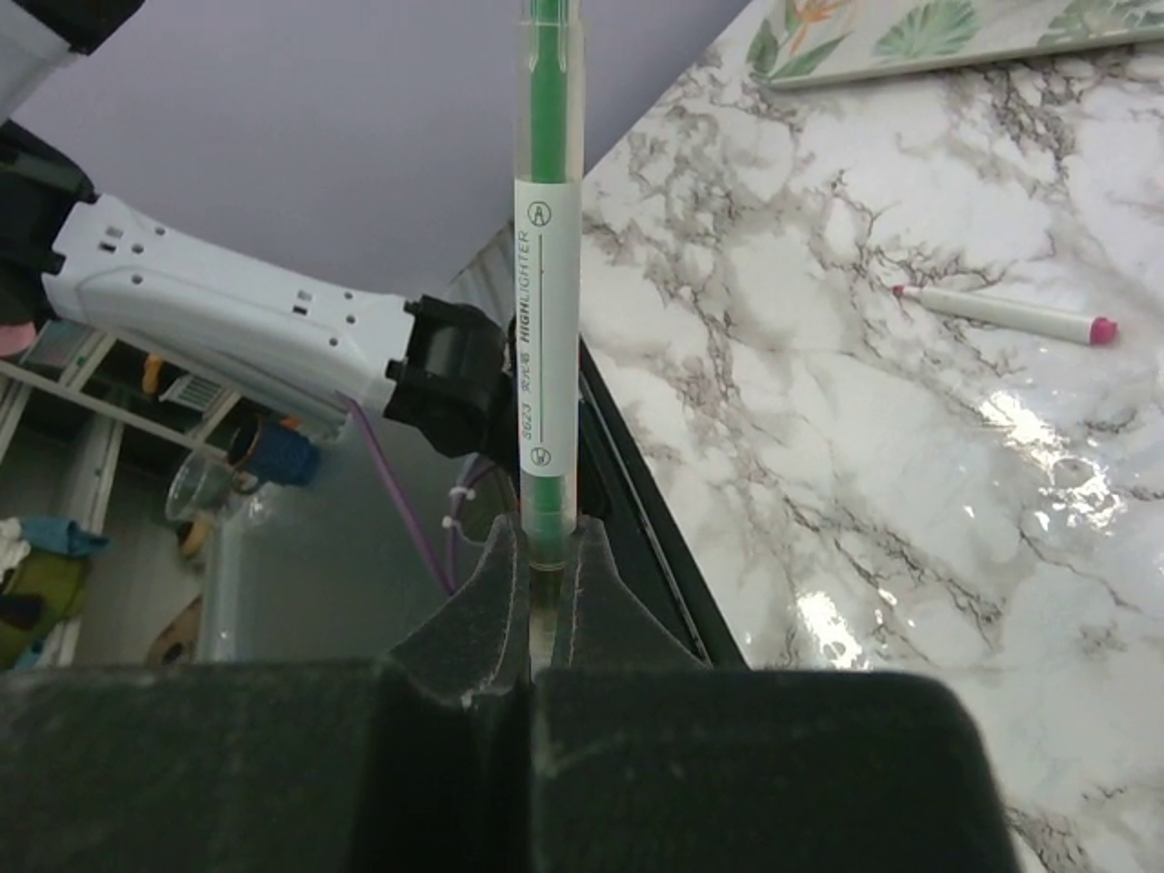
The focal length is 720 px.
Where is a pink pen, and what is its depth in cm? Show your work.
Position in the image: (1021, 317)
Edge pixels: (893, 292), (1116, 335)
Apparent size = sqrt((1116 - 893)**2 + (335 - 292)**2) = 227 px
True size ~ 11.4 cm
Distance from the camera = focal length * true size / apparent size = 720 * 11.4 / 227 = 36.2 cm
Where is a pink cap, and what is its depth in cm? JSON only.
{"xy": [1104, 328], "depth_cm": 32.2}
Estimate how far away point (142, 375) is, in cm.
228.6
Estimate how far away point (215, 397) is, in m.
2.362
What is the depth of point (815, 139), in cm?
50.4
